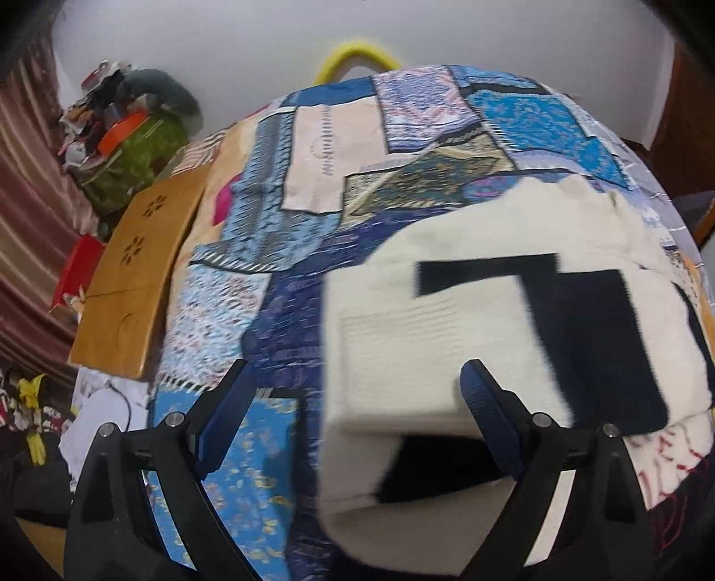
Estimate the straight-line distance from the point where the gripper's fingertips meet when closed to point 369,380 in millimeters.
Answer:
24

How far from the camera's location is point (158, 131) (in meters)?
0.93

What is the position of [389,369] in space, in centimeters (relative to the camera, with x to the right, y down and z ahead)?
(1.7, 4.5, 14.7)

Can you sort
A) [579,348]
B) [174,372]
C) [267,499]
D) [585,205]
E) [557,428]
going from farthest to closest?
[174,372] → [585,205] → [267,499] → [579,348] → [557,428]

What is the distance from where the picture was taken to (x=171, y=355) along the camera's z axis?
23.3cm

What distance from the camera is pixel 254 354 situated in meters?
0.23

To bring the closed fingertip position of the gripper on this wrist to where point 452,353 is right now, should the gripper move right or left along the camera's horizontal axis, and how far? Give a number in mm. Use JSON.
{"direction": "right", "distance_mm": 51}

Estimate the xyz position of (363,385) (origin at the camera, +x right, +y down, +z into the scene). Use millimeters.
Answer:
(3, 54, 146)

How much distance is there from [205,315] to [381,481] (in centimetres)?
23.4

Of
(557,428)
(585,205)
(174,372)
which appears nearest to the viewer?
(557,428)

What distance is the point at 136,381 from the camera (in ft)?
1.04

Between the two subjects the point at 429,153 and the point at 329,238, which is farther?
the point at 429,153

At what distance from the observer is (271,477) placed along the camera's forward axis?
0.16 metres

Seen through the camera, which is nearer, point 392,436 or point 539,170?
point 392,436

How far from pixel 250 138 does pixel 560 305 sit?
22.15 inches

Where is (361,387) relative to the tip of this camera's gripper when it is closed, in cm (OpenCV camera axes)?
(0.2, 2.0, 1.5)

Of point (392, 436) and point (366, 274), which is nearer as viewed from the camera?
point (392, 436)

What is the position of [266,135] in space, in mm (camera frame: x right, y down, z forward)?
(-176, -291, 446)

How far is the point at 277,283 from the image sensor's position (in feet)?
0.91

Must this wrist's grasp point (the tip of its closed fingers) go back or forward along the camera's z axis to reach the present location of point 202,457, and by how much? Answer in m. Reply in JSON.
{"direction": "back", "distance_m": 0.072}

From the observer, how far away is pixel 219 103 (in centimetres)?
106.8

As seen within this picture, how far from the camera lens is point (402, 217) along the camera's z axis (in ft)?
0.78

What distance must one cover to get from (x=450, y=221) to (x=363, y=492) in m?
0.19

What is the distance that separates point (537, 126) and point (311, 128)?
0.42 metres

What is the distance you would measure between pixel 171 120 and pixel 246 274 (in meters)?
1.43

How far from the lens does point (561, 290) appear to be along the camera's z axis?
5.47 inches

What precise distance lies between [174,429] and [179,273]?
357mm
